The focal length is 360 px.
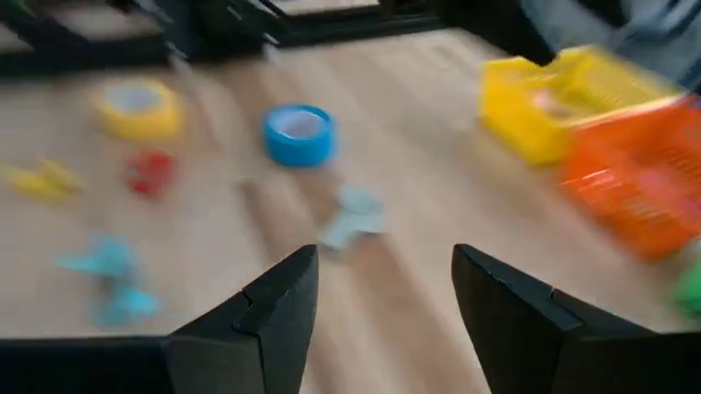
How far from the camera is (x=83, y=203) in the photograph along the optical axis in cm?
26.2

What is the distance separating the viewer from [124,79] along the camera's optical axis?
38.3 centimetres

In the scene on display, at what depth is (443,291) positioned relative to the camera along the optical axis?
236 mm

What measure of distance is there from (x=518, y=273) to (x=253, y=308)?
0.06 metres

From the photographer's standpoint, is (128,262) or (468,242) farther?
(468,242)

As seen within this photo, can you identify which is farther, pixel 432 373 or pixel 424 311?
pixel 424 311

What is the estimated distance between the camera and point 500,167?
0.33 metres

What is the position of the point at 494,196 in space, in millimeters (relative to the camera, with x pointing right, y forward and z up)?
(117, 305, 1)

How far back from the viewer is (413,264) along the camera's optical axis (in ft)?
0.82

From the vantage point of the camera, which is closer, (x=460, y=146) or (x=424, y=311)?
(x=424, y=311)

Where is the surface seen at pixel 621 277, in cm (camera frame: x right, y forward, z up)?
(19.2, 25.5, -5.8)

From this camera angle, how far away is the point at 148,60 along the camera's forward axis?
1.321 ft

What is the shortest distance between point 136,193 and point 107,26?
0.33m

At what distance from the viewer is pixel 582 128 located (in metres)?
0.29

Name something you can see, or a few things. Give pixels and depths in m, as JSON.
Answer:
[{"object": "yellow tape roll", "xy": [138, 109], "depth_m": 0.315}, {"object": "blue tape roll", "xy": [298, 134], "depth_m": 0.315}]

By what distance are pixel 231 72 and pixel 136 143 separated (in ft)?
0.49

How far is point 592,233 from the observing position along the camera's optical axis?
0.28m

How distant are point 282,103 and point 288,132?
0.268 ft
